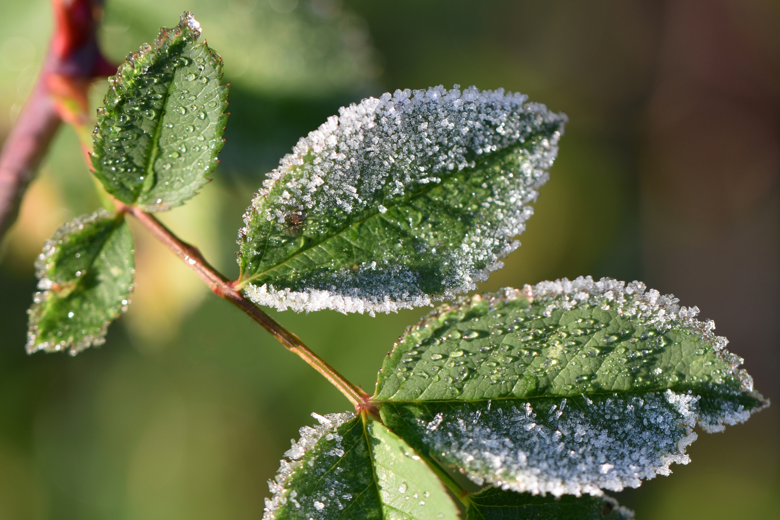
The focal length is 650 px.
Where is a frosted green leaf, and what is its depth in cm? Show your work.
Position in the image: (562, 386)
Endpoints: (375, 395), (750, 380)
Size in pixels = √((750 − 375)² + (395 − 380)²) = 375 px
True size ≈ 3.1 cm
Depth = focal length × true size / size in pixels = 650 × 3.1 / 375 = 5.4 cm
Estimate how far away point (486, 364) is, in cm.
5.5
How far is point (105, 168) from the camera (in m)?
0.06
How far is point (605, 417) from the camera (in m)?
0.05
